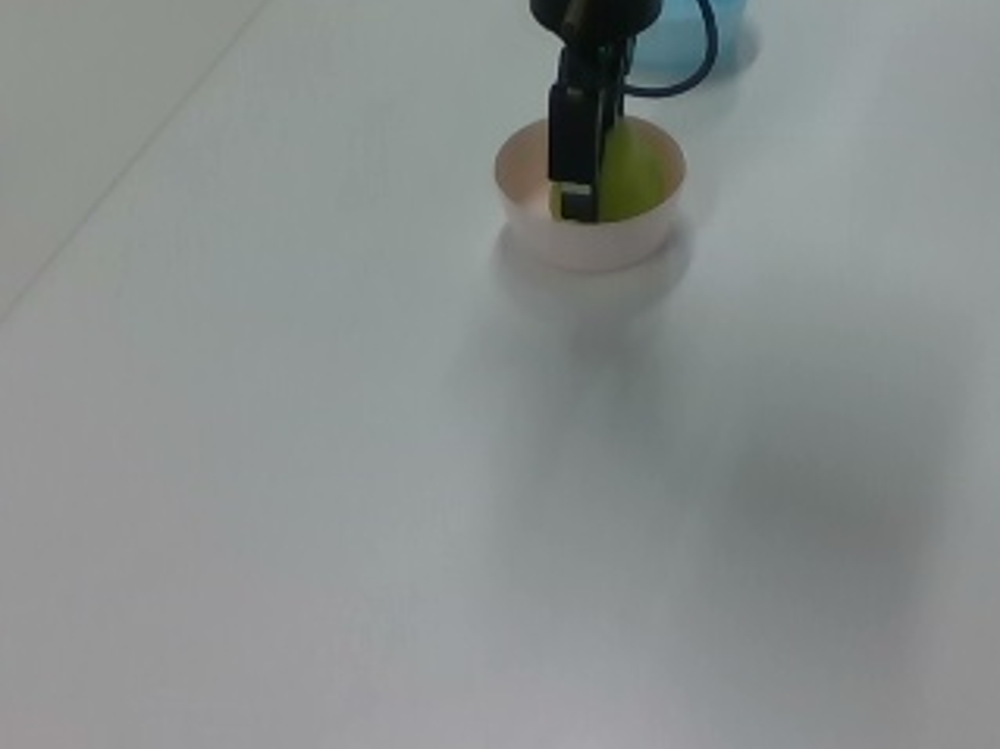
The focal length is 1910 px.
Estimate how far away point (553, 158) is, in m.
1.03
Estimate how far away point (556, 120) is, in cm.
102.2
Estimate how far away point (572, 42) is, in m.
1.03
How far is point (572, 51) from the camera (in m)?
1.03
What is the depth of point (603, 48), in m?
1.03
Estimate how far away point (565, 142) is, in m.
1.03
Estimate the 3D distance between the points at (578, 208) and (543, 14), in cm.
11.6
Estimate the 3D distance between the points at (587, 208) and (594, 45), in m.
0.10
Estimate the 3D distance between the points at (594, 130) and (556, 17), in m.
0.06
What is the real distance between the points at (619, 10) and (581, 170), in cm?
9.1
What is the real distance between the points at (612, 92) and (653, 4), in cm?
5.7
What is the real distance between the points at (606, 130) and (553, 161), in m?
0.04
